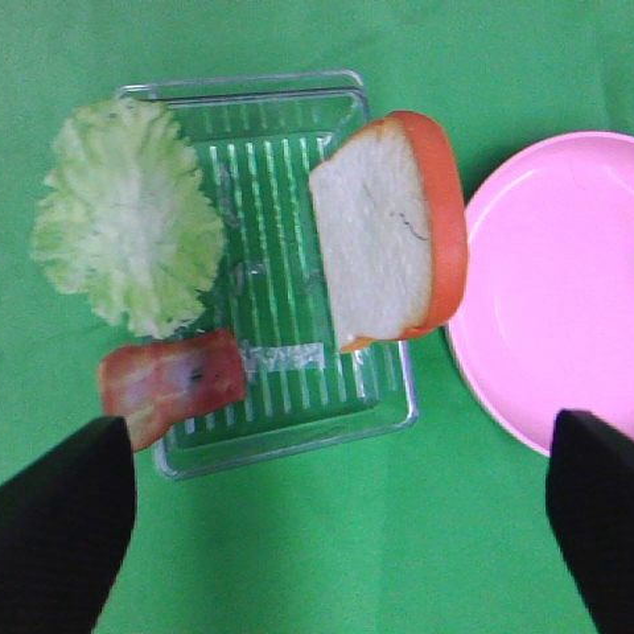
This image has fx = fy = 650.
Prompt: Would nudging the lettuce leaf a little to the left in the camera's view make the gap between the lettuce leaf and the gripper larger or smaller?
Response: larger

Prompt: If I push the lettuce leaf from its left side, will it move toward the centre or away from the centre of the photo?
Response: toward the centre

